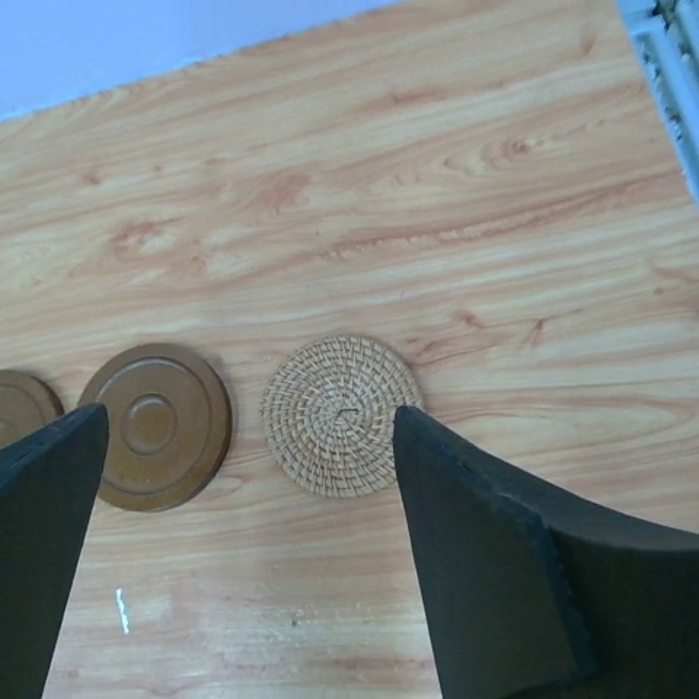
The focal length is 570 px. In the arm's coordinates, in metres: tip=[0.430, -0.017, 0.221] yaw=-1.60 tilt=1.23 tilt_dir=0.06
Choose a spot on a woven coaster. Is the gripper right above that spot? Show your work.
Woven coaster: at (332, 399)
Where the gripper would land: (345, 493)
Offset right in the picture ≈ -0.006 m
Offset up in the picture ≈ 0.056 m
Picture right, in the arm's axes = (cos(yaw), sin(yaw)) = (cos(-1.60), sin(-1.60)) = (-0.029, -1.000)
Picture up, in the arm's axes = (-sin(yaw), cos(yaw)) = (1.000, -0.029)
Move = offset right × picture right + offset up × picture up = -0.006 × (-0.029, -1.000) + 0.056 × (1.000, -0.029) = (0.056, 0.004) m
New position = tip + move = (0.430, -0.017) + (0.056, 0.004) = (0.486, -0.013) m
Distance to move = √(0.056² + 0.004²) = 0.056 m
Lined up (within 0.02 m)? 0.056 ≥ 0.02, so no
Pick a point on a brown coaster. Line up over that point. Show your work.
Brown coaster: at (168, 404)
Where the gripper would land: (345, 493)
Offset right in the picture ≈ -0.113 m
Offset up in the picture ≈ 0.060 m
Picture right, in the arm's axes = (cos(yaw), sin(yaw)) = (cos(-1.60), sin(-1.60)) = (-0.029, -1.000)
Picture up, in the arm's axes = (-sin(yaw), cos(yaw)) = (1.000, -0.029)
Move = offset right × picture right + offset up × picture up = -0.113 × (-0.029, -1.000) + 0.060 × (1.000, -0.029) = (0.063, 0.111) m
New position = tip + move = (0.430, -0.017) + (0.063, 0.111) = (0.493, 0.094) m
Distance to move = √(0.063² + 0.111²) = 0.128 m
Already lined up (within 0.02 m)? 0.128 ≥ 0.02, so no
